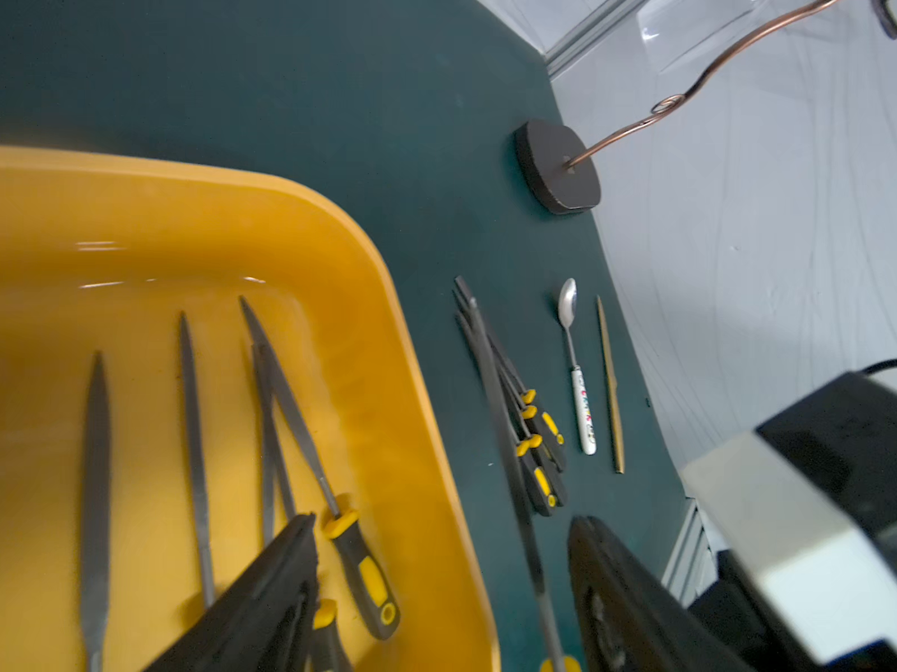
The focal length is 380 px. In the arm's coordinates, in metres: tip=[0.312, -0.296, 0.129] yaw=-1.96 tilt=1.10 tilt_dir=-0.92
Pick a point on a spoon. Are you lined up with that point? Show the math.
Spoon: at (568, 295)
Going straight down, the gripper lands at: (271, 523)
Gap right in the picture ≈ 0.282 m
Gap up in the picture ≈ 0.206 m
Picture right, in the arm's axes = (cos(yaw), sin(yaw)) = (cos(-1.96), sin(-1.96)) = (-0.379, -0.925)
Picture up, in the arm's axes = (-sin(yaw), cos(yaw)) = (0.925, -0.379)
Move = gap right × picture right + gap up × picture up = 0.282 × (-0.379, -0.925) + 0.206 × (0.925, -0.379) = (0.084, -0.339) m
Goal = tip + move = (0.312, -0.296) + (0.084, -0.339) = (0.396, -0.635) m
Length of the move = √(0.084² + (-0.339)²) = 0.349 m
Lined up (within 0.02 m)? 0.349 ≥ 0.02, so no
